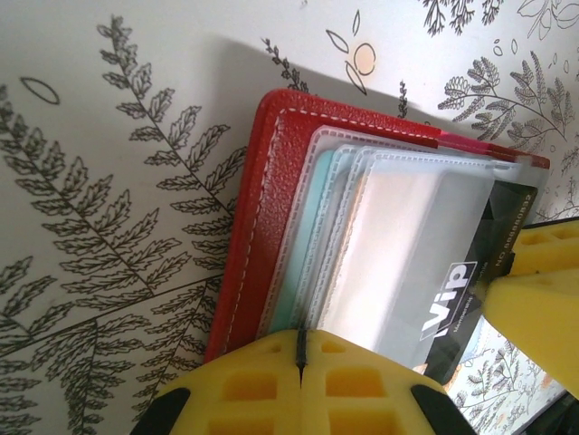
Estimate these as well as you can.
> What planar nudge makes the fingers point straight at the red card holder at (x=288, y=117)?
Left by 0.1 inches, up by 2.4 inches.
